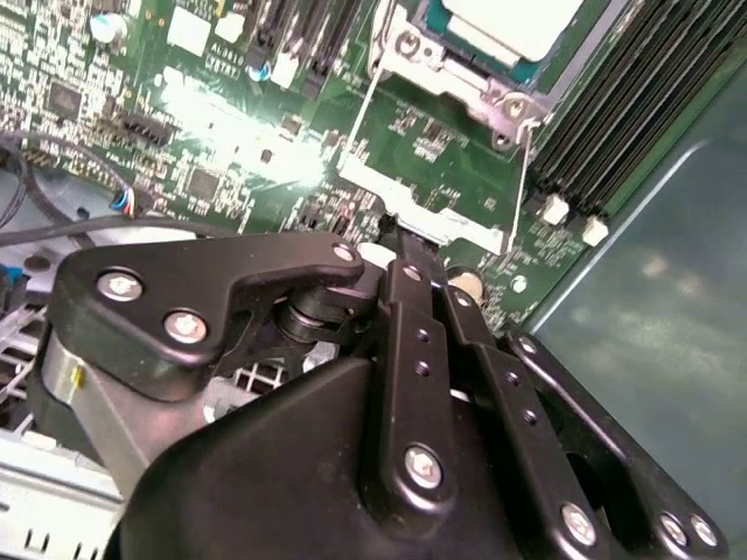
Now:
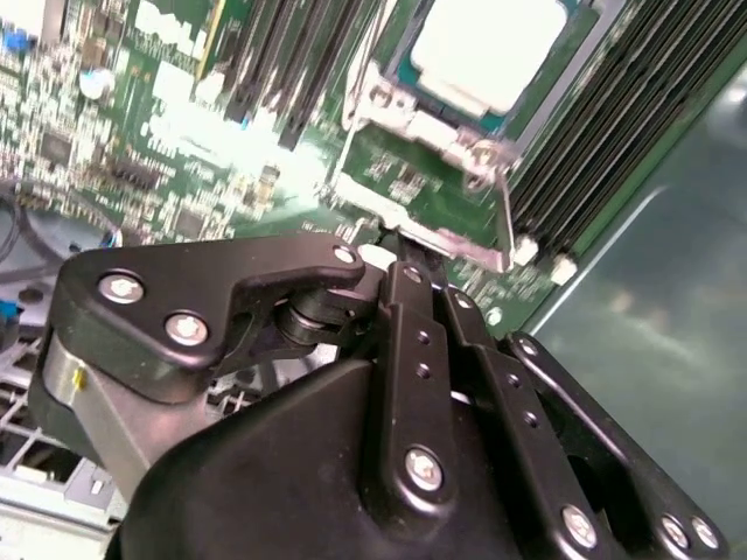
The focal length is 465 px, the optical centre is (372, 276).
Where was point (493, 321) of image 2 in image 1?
[518, 288]
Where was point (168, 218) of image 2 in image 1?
[182, 178]
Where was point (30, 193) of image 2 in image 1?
[38, 149]
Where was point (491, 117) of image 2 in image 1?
[525, 65]
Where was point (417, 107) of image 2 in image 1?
[445, 56]
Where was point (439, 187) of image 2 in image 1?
[465, 144]
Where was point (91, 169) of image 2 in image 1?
[102, 124]
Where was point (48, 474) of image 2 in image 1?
[57, 440]
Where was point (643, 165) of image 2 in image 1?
[681, 120]
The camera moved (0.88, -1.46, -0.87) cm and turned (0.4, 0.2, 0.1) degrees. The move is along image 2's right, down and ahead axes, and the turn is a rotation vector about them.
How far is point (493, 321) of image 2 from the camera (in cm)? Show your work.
In image 1: (518, 288)
Lens distortion: small
Without the rotation = (518, 288) rotated by (-0.4, -0.2, -0.1) degrees = (516, 291)
Parallax in y = 291 − 321 = -30 px
Pixels from centre = 291 − 276 = 15 px
Depth = (focal length × move down − pixels from centre × move ahead) ÷ parallax = (465 × (-1.46) − 15 × (-0.87)) ÷ (-30) = (-678.9 − (-13.05)) ÷ (-30) = -665.85 ÷ (-30) = 22.2 cm
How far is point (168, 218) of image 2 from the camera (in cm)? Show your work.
In image 1: (182, 178)
Lens distortion: small
Without the rotation = (182, 178) rotated by (-0.4, -0.2, -0.1) degrees = (180, 182)
Parallax in y = 182 − 218 = -36 px
Pixels from centre = 182 − 276 = -94 px
Depth = (focal length × move down − pixels from centre × move ahead) ÷ parallax = (465 × (-1.46) − (-94) × (-0.87)) ÷ (-36) = (-678.9 − 81.78) ÷ (-36) = -760.68 ÷ (-36) = 21.1 cm
